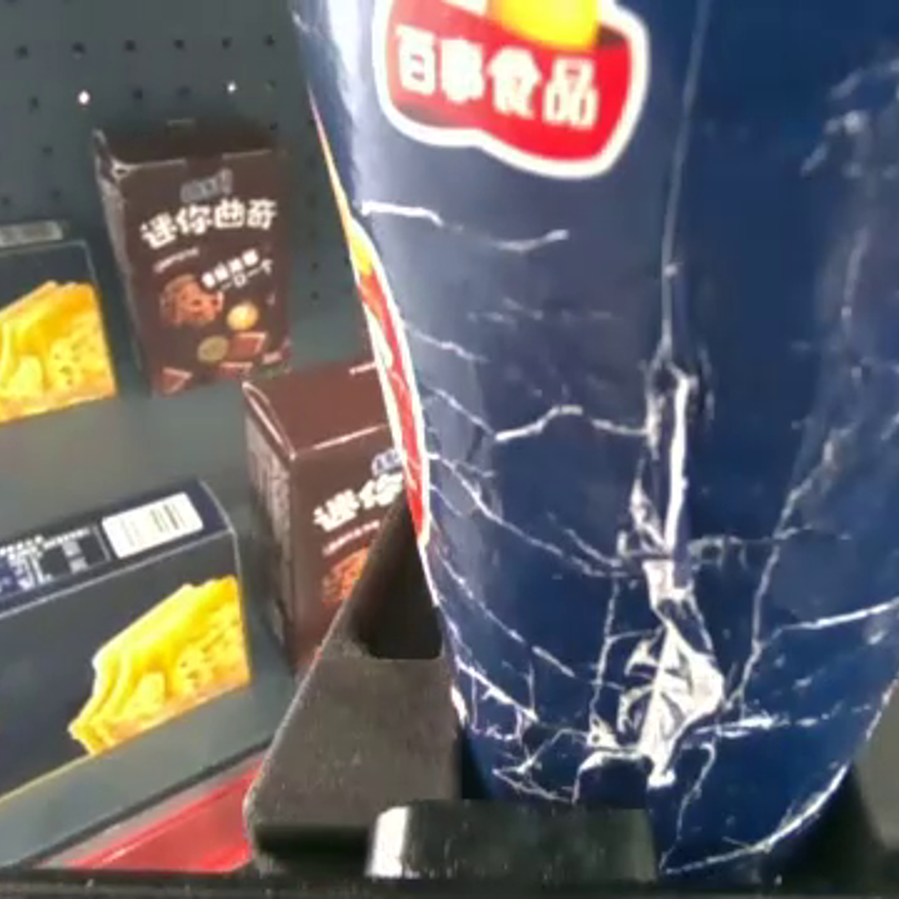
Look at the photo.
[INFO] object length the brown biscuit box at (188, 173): 0.146 meters
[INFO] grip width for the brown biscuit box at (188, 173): 0.086 meters
